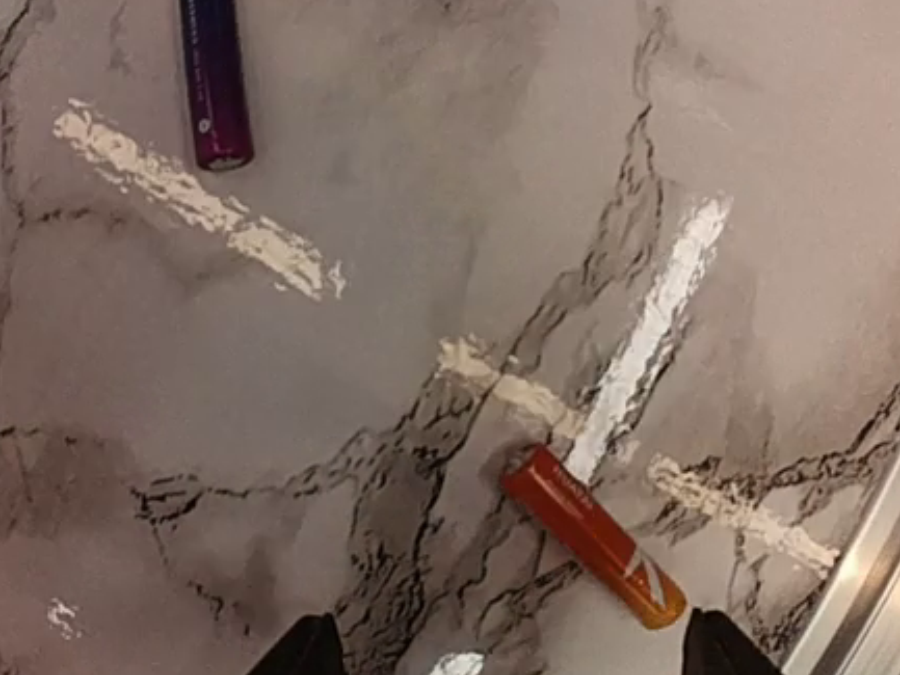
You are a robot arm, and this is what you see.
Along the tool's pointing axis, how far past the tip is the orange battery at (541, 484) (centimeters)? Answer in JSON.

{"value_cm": 3}

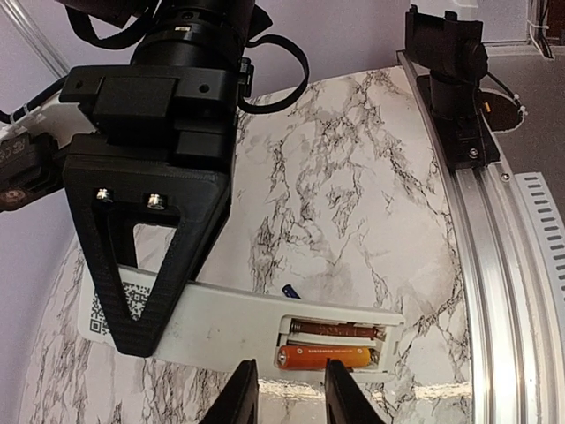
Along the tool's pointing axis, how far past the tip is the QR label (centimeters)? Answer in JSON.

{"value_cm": 2}

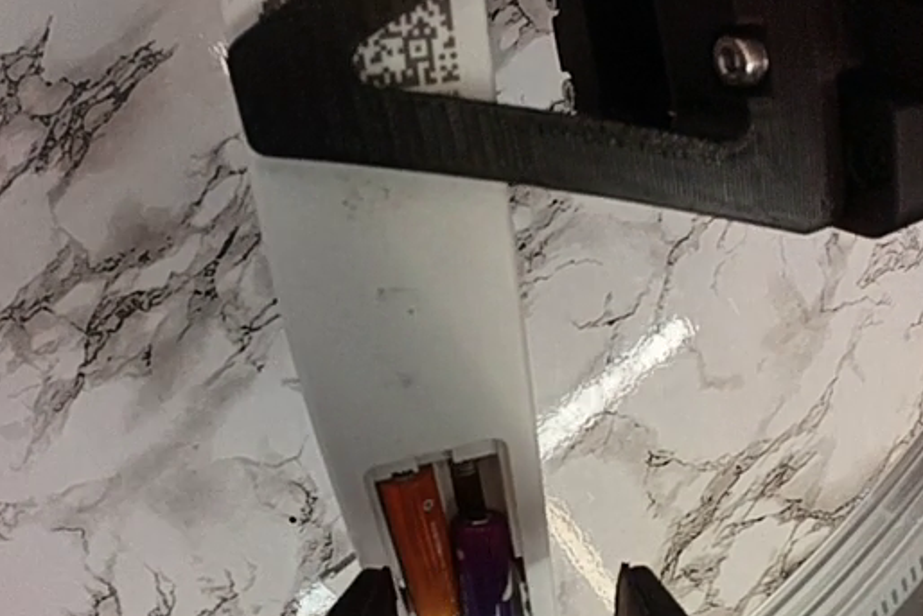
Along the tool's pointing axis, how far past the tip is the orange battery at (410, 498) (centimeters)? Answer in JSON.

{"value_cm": 1}

